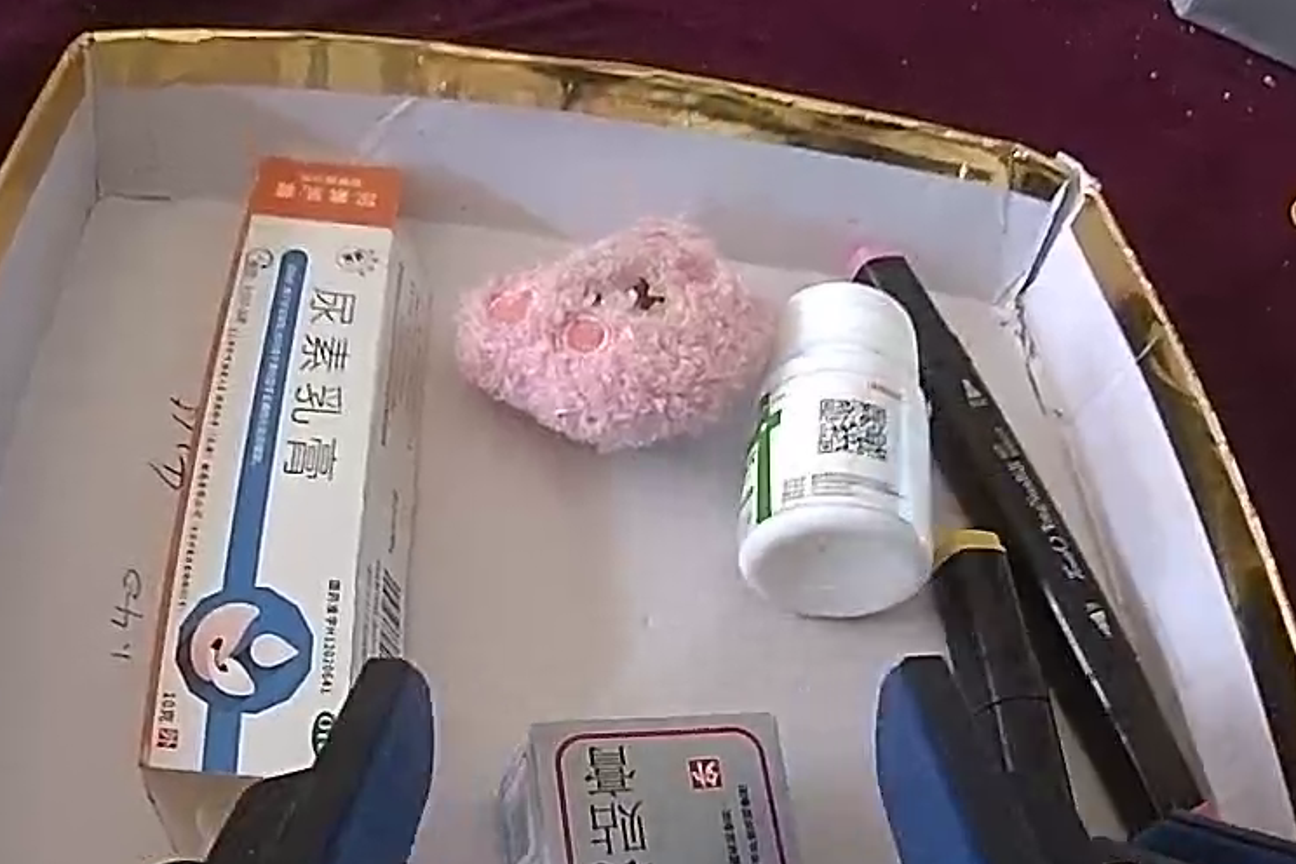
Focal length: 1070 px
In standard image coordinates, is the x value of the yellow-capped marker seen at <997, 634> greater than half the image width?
Yes
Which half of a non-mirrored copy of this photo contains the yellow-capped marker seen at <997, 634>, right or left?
Right
